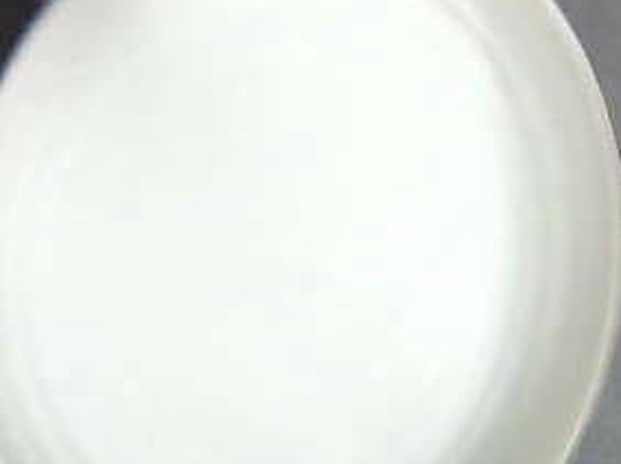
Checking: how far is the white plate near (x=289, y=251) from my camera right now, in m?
0.290 m
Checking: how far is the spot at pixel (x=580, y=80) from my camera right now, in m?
0.313 m
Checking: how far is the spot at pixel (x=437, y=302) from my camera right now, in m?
0.318 m
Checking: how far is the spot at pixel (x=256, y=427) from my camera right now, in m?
0.291 m
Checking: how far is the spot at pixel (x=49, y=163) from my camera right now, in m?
0.252 m
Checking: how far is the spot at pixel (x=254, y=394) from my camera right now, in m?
0.290 m
